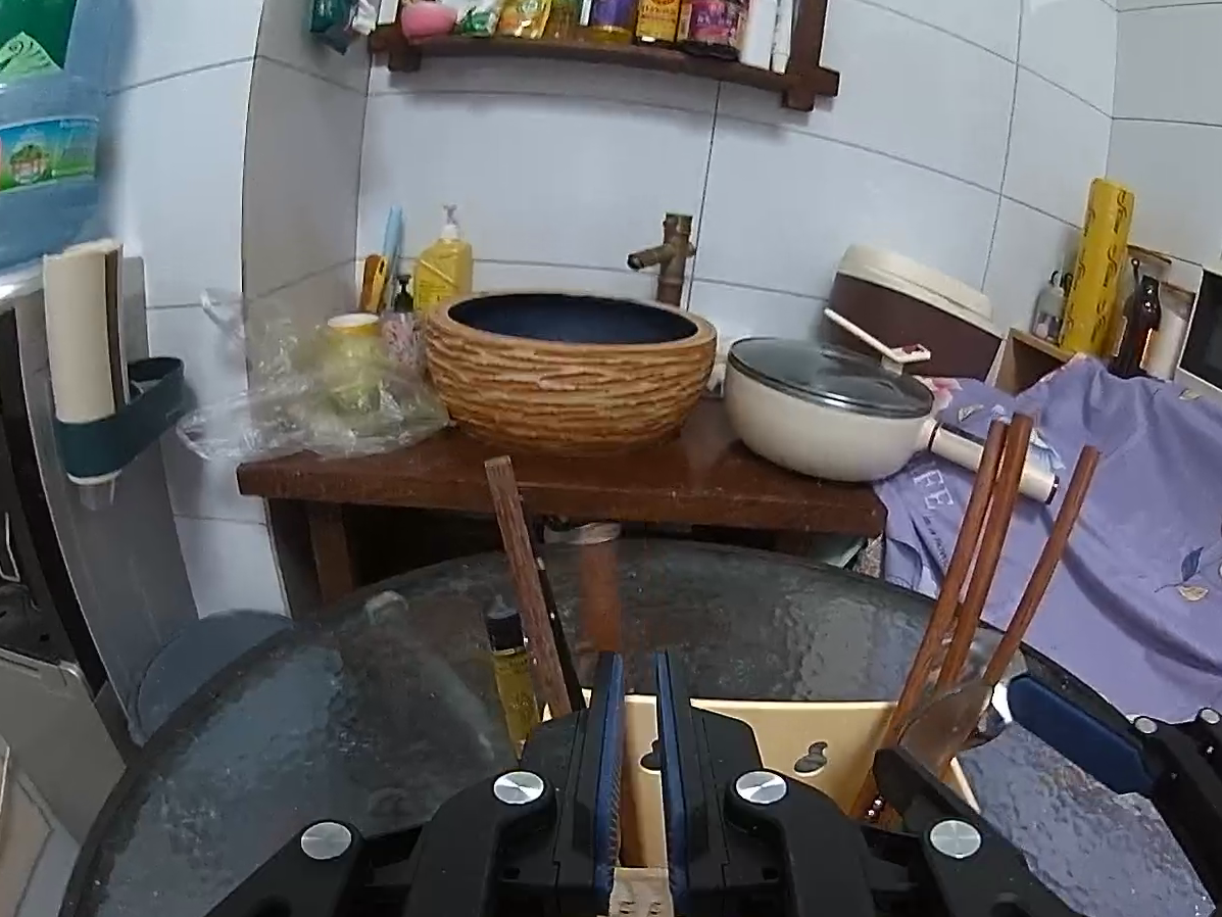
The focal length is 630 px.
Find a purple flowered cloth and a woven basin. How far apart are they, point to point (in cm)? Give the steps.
Purple flowered cloth: pixel (1163, 576), depth ≈ 61.7 cm
Woven basin: pixel (561, 373), depth ≈ 66.0 cm
Offset across the image ≈ 81.3 cm
Depth offset = 66.0 - 61.7 = 4.3 cm
Total distance = sqrt(offset across the image^2 + depth offset^2) = sqrt(81.3^2 + 4.3^2) = 81.4 cm
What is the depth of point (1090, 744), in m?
0.135
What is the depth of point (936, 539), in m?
0.737
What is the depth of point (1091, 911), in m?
0.258
